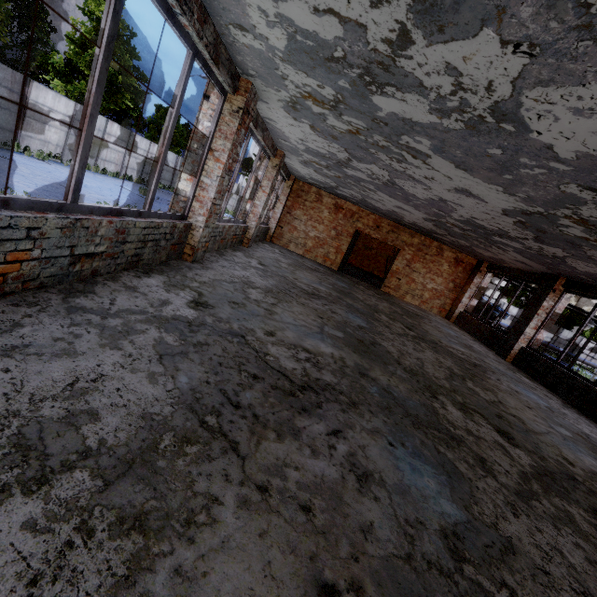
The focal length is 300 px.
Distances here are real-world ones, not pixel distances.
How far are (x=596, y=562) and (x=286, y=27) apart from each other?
5541 mm

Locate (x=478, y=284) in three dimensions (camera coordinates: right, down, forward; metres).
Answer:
(8.51, -0.64, 14.14)

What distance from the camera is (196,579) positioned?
1.25 metres

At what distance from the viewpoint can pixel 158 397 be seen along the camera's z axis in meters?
2.11

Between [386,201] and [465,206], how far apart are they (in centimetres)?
362

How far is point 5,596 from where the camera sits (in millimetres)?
1002

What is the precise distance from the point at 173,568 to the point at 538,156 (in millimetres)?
4711

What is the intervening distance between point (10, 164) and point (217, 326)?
1554cm

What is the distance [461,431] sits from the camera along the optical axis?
3637 millimetres

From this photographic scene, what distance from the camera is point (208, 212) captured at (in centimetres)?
536

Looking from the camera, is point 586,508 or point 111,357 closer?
point 111,357

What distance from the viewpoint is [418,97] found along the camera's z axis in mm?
3242

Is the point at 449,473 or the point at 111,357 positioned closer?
the point at 111,357

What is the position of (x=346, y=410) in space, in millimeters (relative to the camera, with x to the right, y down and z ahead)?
(481, 1125, 2988)

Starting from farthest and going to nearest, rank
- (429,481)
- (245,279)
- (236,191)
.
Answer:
1. (236,191)
2. (245,279)
3. (429,481)

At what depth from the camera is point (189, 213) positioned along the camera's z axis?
5379 millimetres

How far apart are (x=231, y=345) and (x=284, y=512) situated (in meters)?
1.84

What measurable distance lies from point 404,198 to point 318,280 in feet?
11.5

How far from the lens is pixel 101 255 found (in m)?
3.38

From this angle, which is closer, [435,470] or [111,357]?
[111,357]

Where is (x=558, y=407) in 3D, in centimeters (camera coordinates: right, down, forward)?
(610, 255, 701)

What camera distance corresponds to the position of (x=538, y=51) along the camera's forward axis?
81.5 inches

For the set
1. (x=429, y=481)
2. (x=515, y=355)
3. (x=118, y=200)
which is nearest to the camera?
(x=429, y=481)
